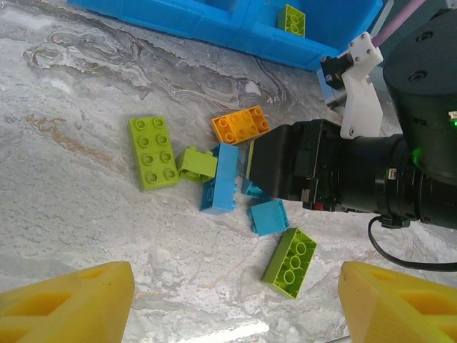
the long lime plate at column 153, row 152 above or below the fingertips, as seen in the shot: above
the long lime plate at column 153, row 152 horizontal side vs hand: left
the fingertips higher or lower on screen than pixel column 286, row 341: higher
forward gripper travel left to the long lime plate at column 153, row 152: 16 cm
